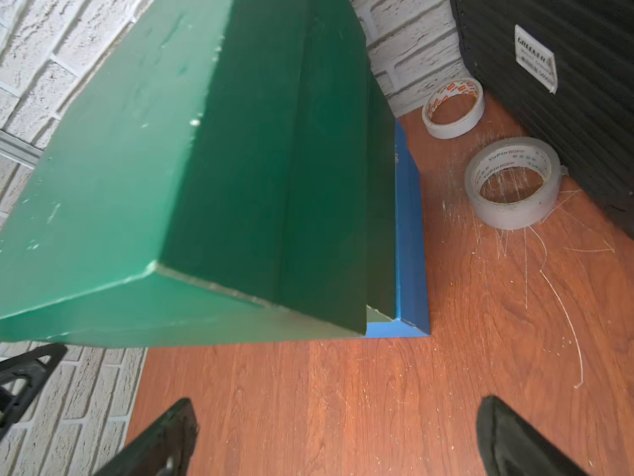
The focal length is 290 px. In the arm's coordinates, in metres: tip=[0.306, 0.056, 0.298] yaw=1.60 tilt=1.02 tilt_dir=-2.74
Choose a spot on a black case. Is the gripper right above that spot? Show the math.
Black case: pixel (608, 111)
Where the gripper would land: (478, 407)
Error right in the picture ≈ 0.151 m
Error up in the picture ≈ 0.191 m
Picture right, in the arm's axes = (cos(yaw), sin(yaw)) = (cos(1.60), sin(1.60)) = (-0.029, 1.000)
Picture up, in the arm's axes = (-sin(yaw), cos(yaw)) = (-1.000, -0.029)
Move = error right × picture right + error up × picture up = 0.151 × (-0.029, 1.000) + 0.191 × (-1.000, -0.029) = (-0.195, 0.145) m
Target = tip + move = (0.306, 0.056) + (-0.195, 0.145) = (0.111, 0.201) m
Length of the move = √((-0.195)² + 0.145²) = 0.243 m
Lined up (within 0.02 m)? 0.243 ≥ 0.02, so no
